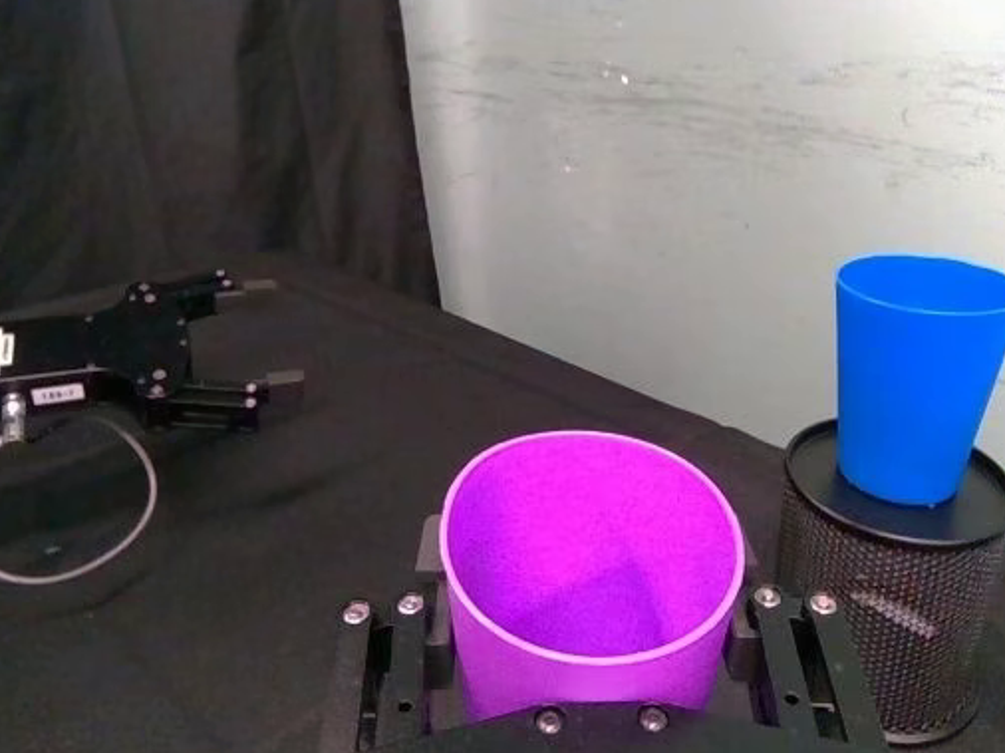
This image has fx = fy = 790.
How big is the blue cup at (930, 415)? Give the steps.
Actual size ≈ 9.6 cm
Endpoints: (930, 257), (930, 503)
Apparent size = 503 − 257 = 246 px
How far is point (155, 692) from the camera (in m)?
0.330
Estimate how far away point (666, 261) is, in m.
0.883
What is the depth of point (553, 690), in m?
0.117
